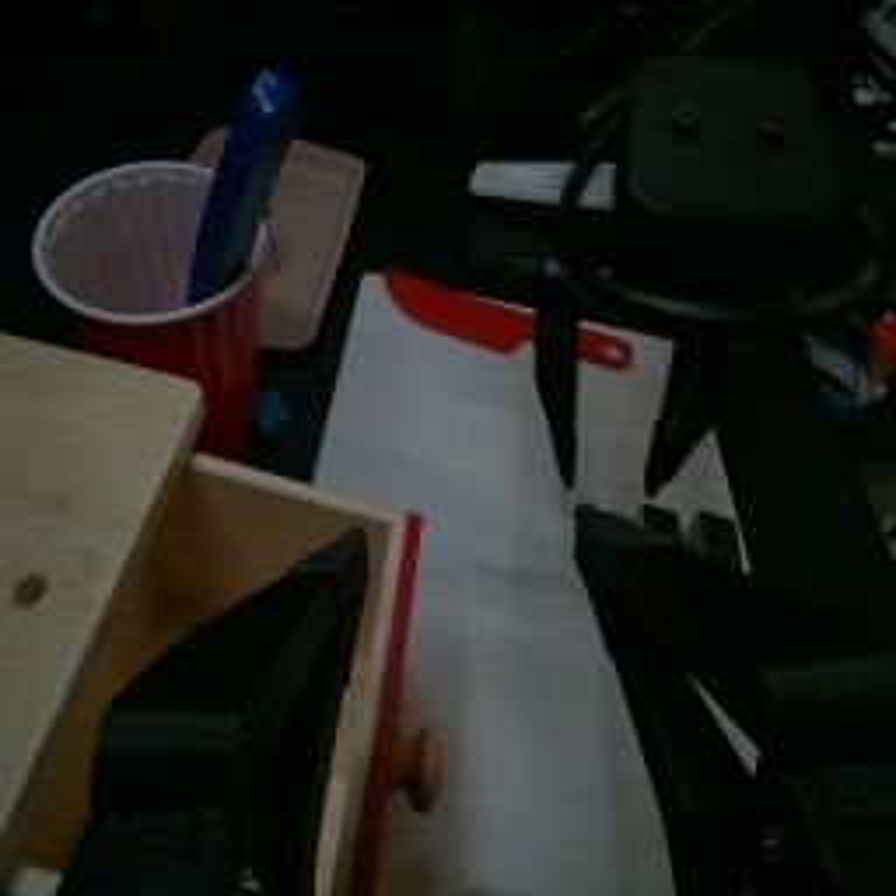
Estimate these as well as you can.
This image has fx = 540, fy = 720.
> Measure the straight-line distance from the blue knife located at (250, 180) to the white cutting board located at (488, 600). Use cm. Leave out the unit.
18.7
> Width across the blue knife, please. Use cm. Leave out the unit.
2.1
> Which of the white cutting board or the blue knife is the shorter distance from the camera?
blue knife
